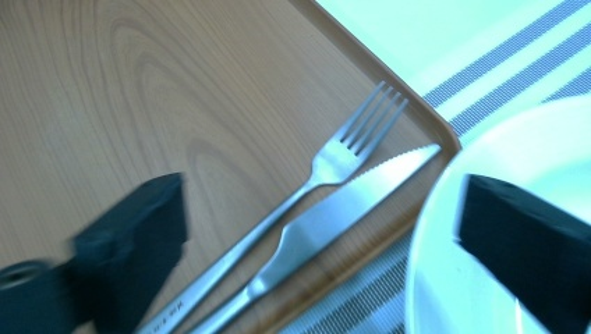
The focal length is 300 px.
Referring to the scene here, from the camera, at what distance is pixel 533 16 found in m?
0.206

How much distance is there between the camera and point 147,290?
0.067 metres

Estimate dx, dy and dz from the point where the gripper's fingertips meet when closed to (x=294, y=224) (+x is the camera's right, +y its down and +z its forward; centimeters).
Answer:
(-0.9, 2.4, 4.9)

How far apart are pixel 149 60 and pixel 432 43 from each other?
7.90 inches

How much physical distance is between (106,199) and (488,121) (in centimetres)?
23.5

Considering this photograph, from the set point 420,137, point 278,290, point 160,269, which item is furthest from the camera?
point 420,137

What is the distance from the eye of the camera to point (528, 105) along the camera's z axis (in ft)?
0.595

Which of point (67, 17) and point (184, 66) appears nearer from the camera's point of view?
point (184, 66)

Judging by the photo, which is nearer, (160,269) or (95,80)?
(160,269)

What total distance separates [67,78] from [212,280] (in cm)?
18.9

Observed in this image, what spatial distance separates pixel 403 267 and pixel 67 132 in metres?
0.229

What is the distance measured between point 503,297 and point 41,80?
324mm

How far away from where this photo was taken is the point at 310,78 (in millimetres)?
200

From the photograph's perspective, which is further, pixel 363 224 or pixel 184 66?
pixel 184 66

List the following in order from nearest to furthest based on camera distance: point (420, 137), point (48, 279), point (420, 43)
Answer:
point (48, 279), point (420, 137), point (420, 43)

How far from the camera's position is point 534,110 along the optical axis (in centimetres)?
14.3

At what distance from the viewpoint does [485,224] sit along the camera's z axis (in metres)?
0.078

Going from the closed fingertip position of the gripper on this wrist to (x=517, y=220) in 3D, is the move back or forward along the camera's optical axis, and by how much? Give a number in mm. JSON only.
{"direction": "back", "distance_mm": 43}

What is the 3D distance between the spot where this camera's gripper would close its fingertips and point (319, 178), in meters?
0.060

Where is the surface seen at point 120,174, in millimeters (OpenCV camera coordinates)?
(-109, 5, 188)

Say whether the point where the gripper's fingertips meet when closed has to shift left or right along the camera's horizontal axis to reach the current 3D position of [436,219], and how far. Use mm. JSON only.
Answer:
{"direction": "right", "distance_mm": 52}

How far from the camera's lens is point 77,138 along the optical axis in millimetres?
202

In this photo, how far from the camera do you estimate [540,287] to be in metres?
0.066

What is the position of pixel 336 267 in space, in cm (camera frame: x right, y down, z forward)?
(2.1, 5.1, 15.3)

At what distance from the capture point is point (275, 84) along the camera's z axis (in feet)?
0.659

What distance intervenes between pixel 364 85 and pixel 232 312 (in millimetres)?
152

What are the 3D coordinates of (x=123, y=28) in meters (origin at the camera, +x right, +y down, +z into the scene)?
(-0.134, -0.108, 0.236)
